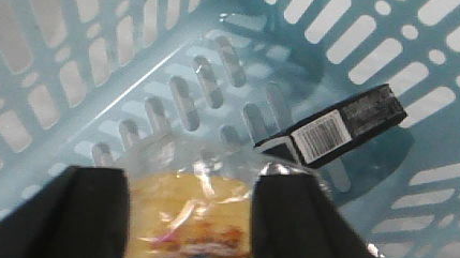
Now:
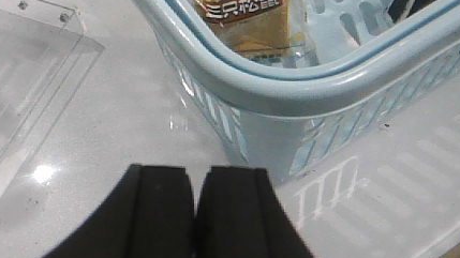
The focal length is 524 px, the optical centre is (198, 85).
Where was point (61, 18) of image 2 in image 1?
out of view
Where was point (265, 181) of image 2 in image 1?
on the gripper
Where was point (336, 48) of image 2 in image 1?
hidden
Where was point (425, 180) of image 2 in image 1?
out of view
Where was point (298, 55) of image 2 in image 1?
hidden
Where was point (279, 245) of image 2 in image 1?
on the gripper
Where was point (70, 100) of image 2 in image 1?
out of view
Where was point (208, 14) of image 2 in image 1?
out of view
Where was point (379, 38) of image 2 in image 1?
out of view
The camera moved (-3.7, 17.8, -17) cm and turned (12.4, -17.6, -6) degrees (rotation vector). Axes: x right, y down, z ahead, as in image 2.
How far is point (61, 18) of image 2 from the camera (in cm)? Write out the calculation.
Match in image 1: out of view, so can't triangulate
Estimated depth: about 50.4 cm
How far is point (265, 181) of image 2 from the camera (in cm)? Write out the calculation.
Match in image 1: it moves with the camera, so can't triangulate
Estimated depth: about 10.6 cm
